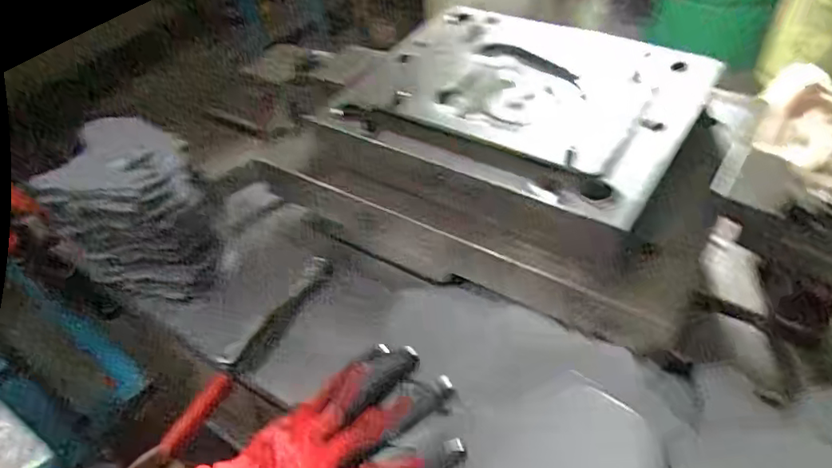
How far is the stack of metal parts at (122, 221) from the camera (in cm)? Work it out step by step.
Edge pixels: (23, 183), (204, 182)
Real size ≈ 19.9 cm
Size in the image = √((204 - 23)² + (183 - 182)²) = 181 px
Focal length ≈ 610 px
Distance from the camera = focal length × real size / size in the image = 610 × 19.9 / 181 = 67.1 cm
